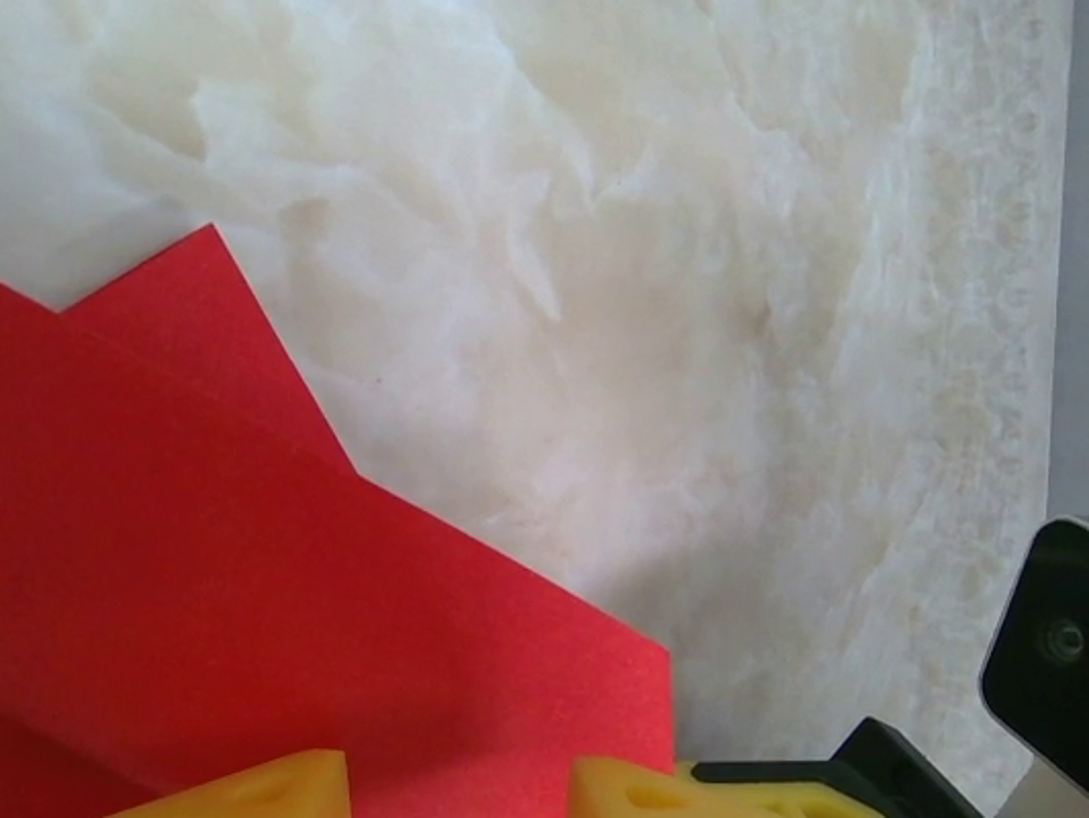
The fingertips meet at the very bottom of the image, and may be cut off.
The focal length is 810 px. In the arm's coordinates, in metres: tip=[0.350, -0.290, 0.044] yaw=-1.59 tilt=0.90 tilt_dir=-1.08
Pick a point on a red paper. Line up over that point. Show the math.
Red paper: pixel (221, 614)
Going straight down, the gripper lands at: (406, 769)
Error right in the image ≈ -0.019 m
Error up in the image ≈ 0.022 m
Image right, in the arm's axes = (cos(yaw), sin(yaw)) = (cos(-1.59), sin(-1.59)) = (-0.019, -1.000)
Image up, in the arm's axes = (-sin(yaw), cos(yaw)) = (1.000, -0.019)
Move = error right · image right + error up · image up = -0.019 · (-0.019, -1.000) + 0.022 · (1.000, -0.019) = (0.022, 0.019) m
Goal = tip + move = (0.350, -0.290) + (0.022, 0.019) = (0.372, -0.271) m
Distance to move = √(0.022² + 0.019²) = 0.029 m
Lined up before the move (within 0.02 m)? 0.029 ≥ 0.02, so no
